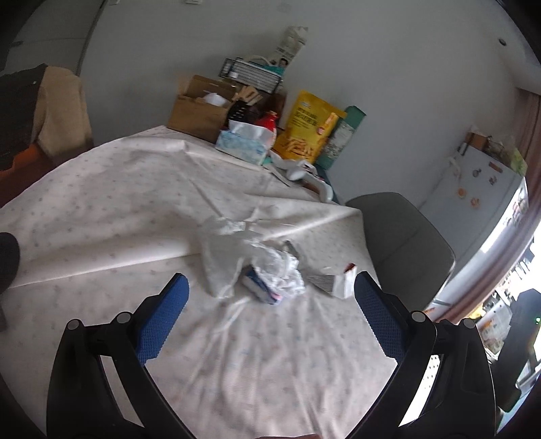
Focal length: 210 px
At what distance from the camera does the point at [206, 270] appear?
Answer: About 23.5 centimeters from the camera.
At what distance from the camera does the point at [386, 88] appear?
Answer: About 80.4 centimeters from the camera.
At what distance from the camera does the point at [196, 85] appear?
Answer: About 52.6 centimeters from the camera.
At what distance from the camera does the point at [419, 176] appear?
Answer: About 101.3 centimeters from the camera.
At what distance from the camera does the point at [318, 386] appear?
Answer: About 17.6 centimeters from the camera.
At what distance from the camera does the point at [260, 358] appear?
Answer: About 18.5 centimeters from the camera.
